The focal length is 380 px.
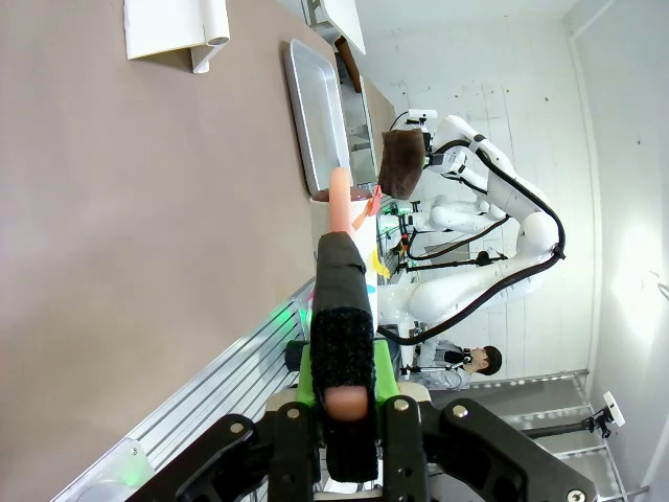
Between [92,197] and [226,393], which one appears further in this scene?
[226,393]

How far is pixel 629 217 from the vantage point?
289.4 centimetres

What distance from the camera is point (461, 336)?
4.272 meters

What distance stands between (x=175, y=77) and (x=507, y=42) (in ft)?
14.149

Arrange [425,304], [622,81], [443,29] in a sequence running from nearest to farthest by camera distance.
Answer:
[425,304], [622,81], [443,29]

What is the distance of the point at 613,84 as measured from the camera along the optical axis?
2694mm

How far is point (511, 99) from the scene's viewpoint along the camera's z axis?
3.558 metres

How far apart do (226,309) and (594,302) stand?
14.934ft

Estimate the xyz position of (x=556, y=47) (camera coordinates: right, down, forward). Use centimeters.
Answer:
(241.7, -251.1, 324.6)

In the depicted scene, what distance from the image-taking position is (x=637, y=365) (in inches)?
110.62

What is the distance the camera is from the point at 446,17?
3.443m

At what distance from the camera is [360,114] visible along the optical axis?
398.9 centimetres

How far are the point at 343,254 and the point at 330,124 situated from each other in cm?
88.7

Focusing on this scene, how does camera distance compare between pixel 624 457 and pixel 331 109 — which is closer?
pixel 331 109

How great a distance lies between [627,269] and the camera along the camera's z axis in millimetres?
3019

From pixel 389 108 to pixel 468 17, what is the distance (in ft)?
6.435

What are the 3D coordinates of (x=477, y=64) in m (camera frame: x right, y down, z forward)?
(1.491, -2.273, 3.558)

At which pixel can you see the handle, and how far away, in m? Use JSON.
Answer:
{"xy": [340, 204], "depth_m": 0.197}
